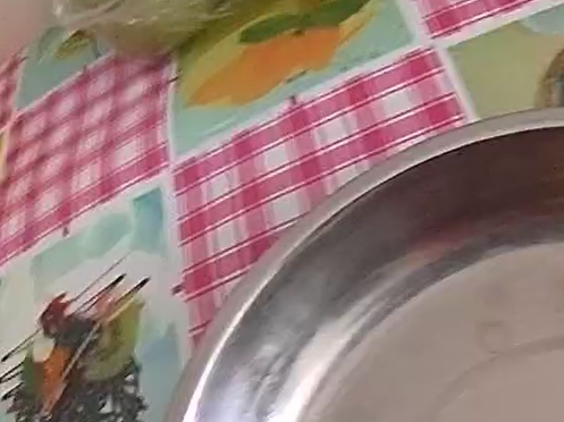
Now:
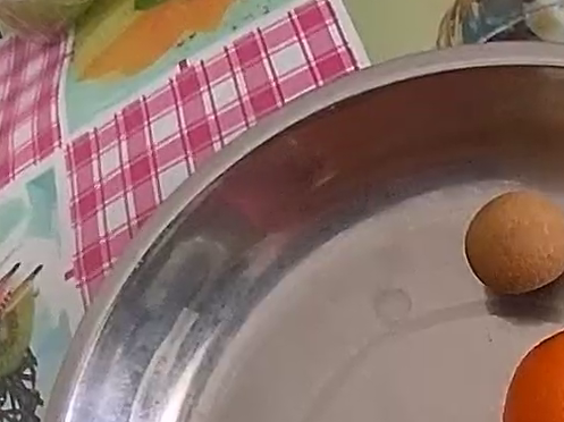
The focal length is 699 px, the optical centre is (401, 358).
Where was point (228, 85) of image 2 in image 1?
[338, 123]
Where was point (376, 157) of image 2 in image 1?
[486, 201]
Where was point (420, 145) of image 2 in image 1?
[526, 193]
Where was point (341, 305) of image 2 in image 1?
[447, 333]
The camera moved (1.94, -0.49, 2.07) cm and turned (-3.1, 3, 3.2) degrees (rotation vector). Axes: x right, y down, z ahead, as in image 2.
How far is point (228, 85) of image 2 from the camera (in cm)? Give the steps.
Match in image 1: (338, 123)
Lens distortion: too large to triangulate
Depth: about 23.7 cm
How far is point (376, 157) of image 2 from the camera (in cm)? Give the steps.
Match in image 1: (486, 201)
Lens distortion: too large to triangulate
Depth: about 19.0 cm
